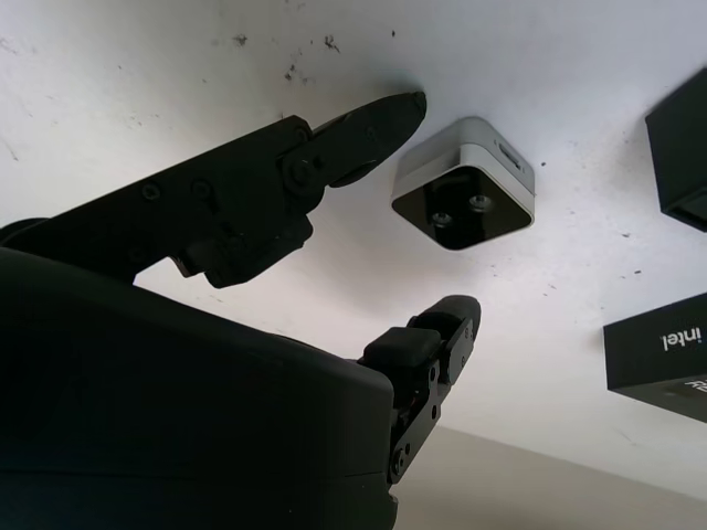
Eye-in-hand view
Q: Which sits in front relative to the camera, the spot at pixel (569,207) or the spot at pixel (546,246)?
A: the spot at pixel (569,207)
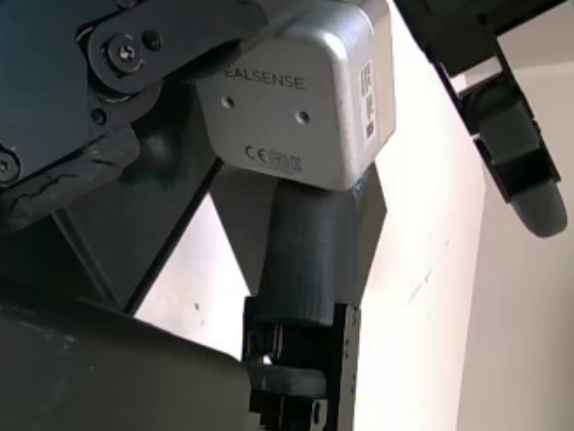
Q: Which sits in front relative to the camera, the spot at pixel (524,267) or the spot at pixel (498,402)?
A: the spot at pixel (498,402)
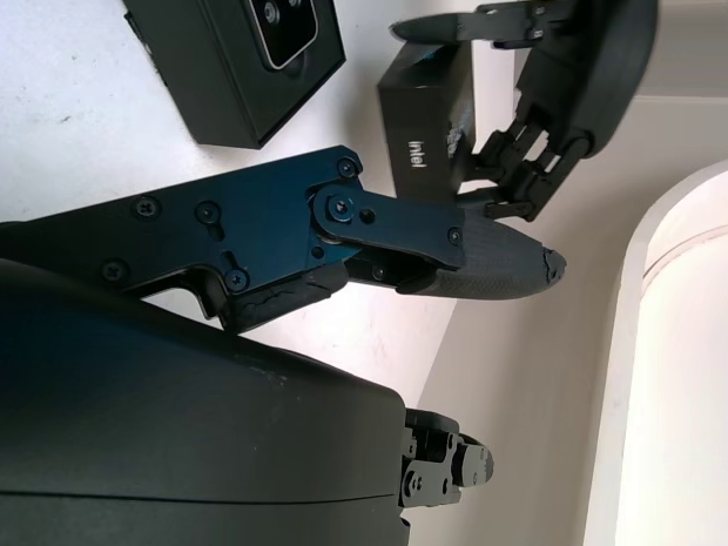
Q: Which sits in front relative to the camera, the spot at pixel (689,72) or the spot at pixel (214,119)?
A: the spot at pixel (214,119)
